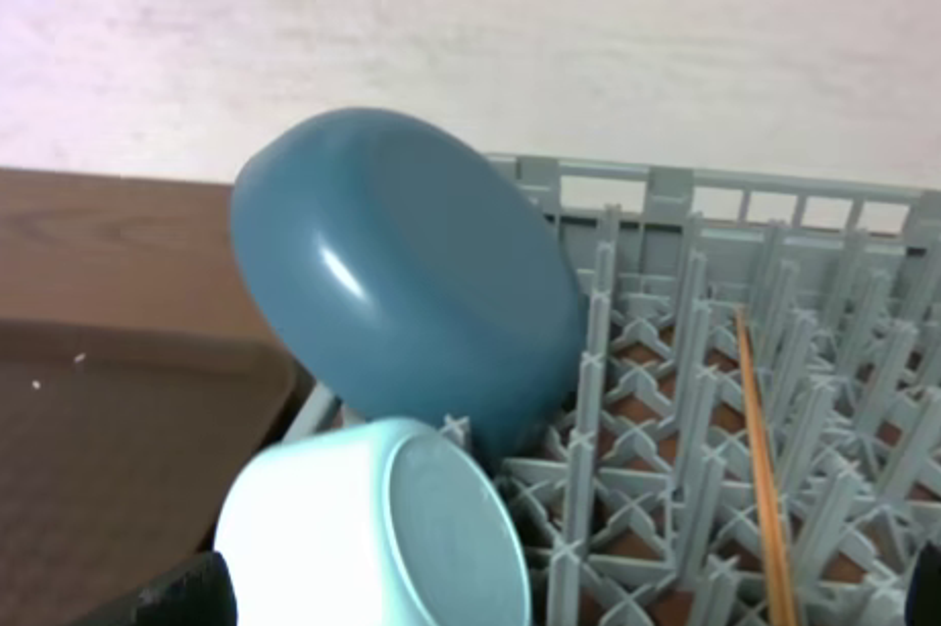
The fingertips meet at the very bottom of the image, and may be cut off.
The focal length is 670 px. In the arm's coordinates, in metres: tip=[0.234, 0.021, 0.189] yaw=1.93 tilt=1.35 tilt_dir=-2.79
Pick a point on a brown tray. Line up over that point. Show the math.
Brown tray: at (98, 427)
Spot straight below the gripper: below the image
Gap right in the image ≈ -0.270 m
Gap up in the image ≈ 0.224 m
Image right, in the arm's axes = (cos(yaw), sin(yaw)) = (cos(1.93), sin(1.93)) = (-0.352, 0.936)
Image up, in the arm's axes = (-sin(yaw), cos(yaw)) = (-0.936, -0.352)
Move = gap right * image right + gap up * image up = -0.270 * (-0.352, 0.936) + 0.224 * (-0.936, -0.352) = (-0.115, -0.332) m
Target = tip + move = (0.234, 0.021) + (-0.115, -0.332) = (0.119, -0.311) m
Length of the move = sqrt((-0.115)^2 + (-0.332)^2) = 0.351 m
Lined up already (within 0.02 m)? 0.351 >= 0.02, so no
